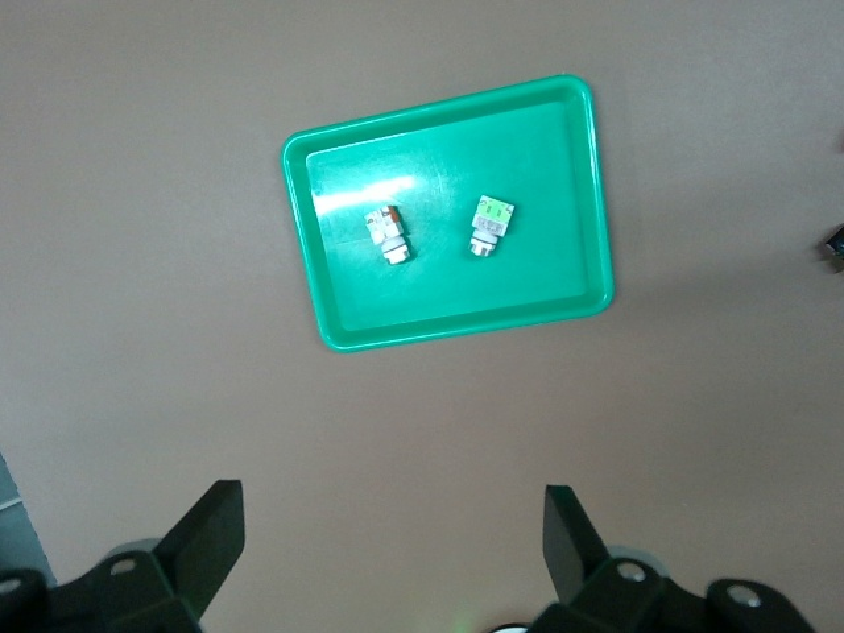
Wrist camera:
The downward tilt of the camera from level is 76 degrees.
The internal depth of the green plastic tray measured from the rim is 0.9 inches.
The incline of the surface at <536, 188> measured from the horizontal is 1 degree.
